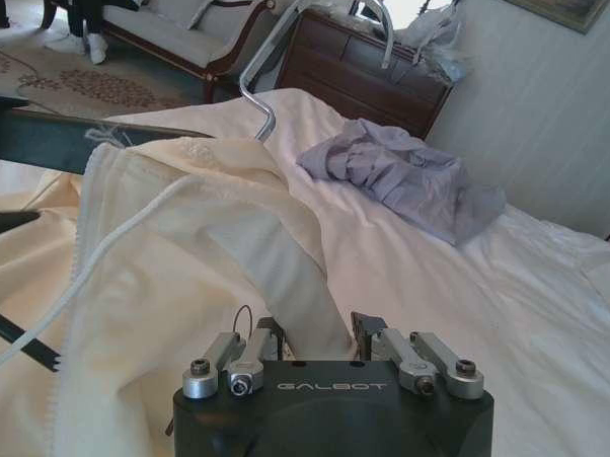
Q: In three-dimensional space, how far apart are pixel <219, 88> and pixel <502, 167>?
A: 231.0 cm.
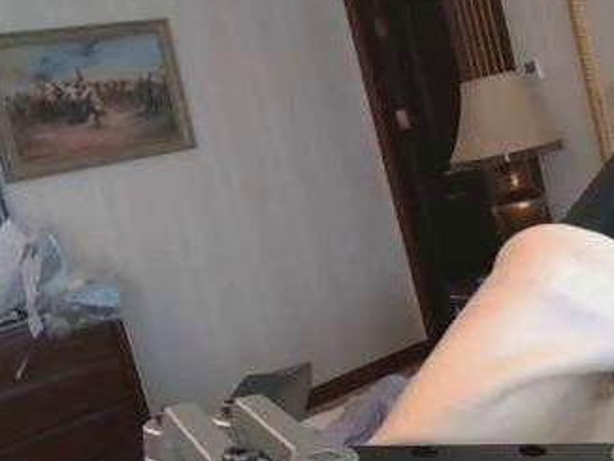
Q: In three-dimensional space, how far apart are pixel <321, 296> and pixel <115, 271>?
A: 99.7 cm.
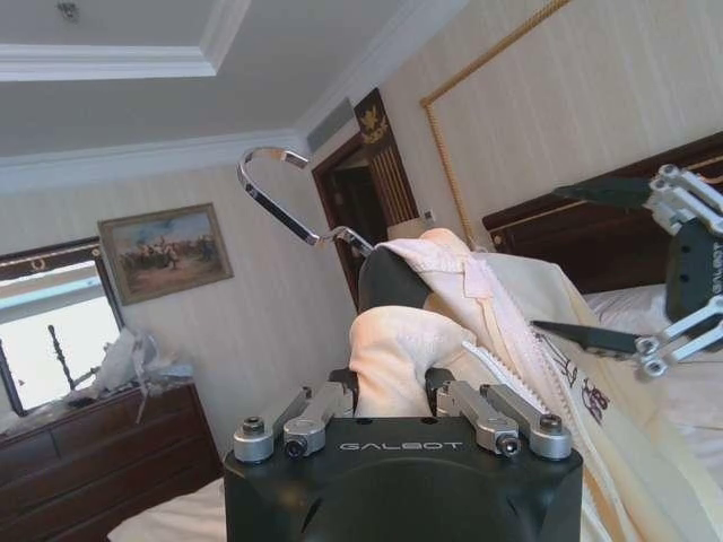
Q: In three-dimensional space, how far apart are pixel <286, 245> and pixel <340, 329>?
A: 86.5 cm.
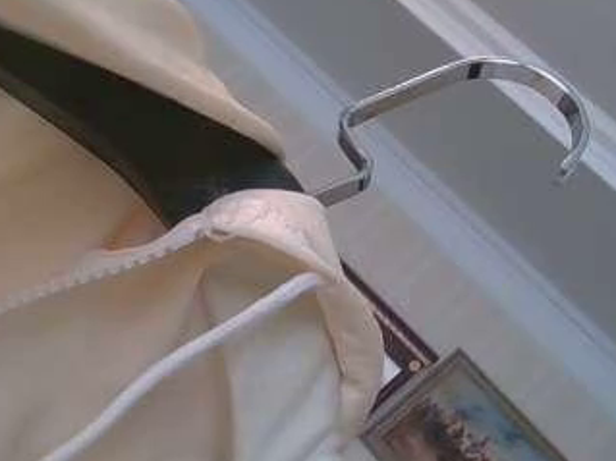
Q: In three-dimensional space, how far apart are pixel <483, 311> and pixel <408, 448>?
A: 71.7 cm.
